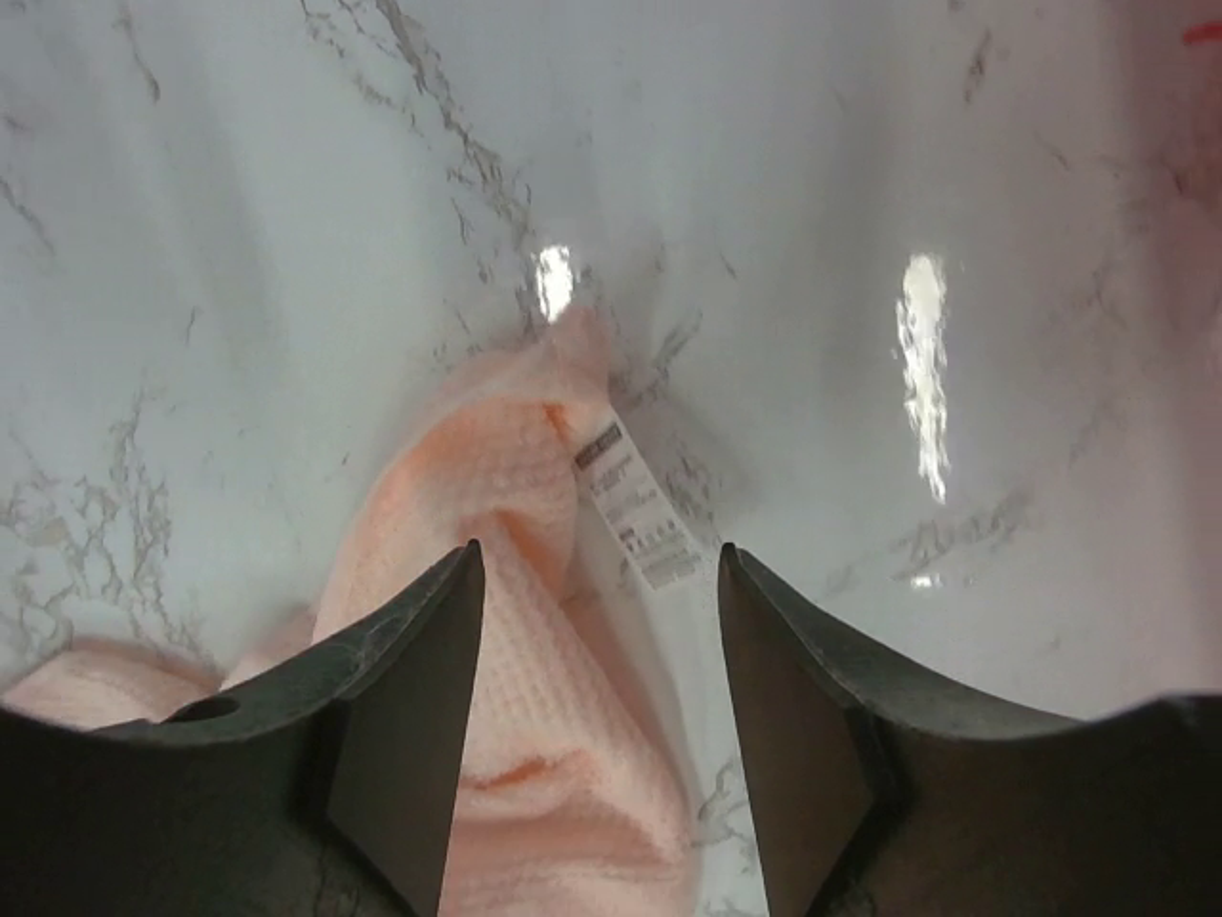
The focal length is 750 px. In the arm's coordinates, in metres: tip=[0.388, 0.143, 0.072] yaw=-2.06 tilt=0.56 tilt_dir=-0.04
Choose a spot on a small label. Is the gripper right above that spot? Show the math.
Small label: at (655, 539)
Where the gripper would land: (646, 480)
Error right in the picture ≈ 0.003 m
Error up in the picture ≈ -0.014 m
Picture right, in the arm's axes = (cos(yaw), sin(yaw)) = (cos(-2.06), sin(-2.06)) = (-0.470, -0.883)
Picture up, in the arm's axes = (-sin(yaw), cos(yaw)) = (0.883, -0.470)
Move = error right * picture right + error up * picture up = 0.003 * (-0.470, -0.883) + (-0.014) * (0.883, -0.470) = (-0.014, 0.004) m
Target = tip + move = (0.388, 0.143) + (-0.014, 0.004) = (0.374, 0.147) m
Length of the move = sqrt((-0.014)^2 + 0.004^2) = 0.015 m
Lined up (within 0.02 m)? 0.015 < 0.02, so yes
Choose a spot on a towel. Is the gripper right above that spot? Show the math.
Towel: at (569, 810)
Where the gripper would land: (646, 480)
Error right in the picture ≈ -0.025 m
Error up in the picture ≈ -0.120 m
Picture right, in the arm's axes = (cos(yaw), sin(yaw)) = (cos(-2.06), sin(-2.06)) = (-0.470, -0.883)
Picture up, in the arm's axes = (-sin(yaw), cos(yaw)) = (0.883, -0.470)
Move = error right * picture right + error up * picture up = -0.025 * (-0.470, -0.883) + (-0.120) * (0.883, -0.470) = (-0.094, 0.078) m
Target = tip + move = (0.388, 0.143) + (-0.094, 0.078) = (0.294, 0.221) m
Length of the move = sqrt((-0.094)^2 + 0.078^2) = 0.122 m
Lined up (within 0.02 m)? 0.122 >= 0.02, so no
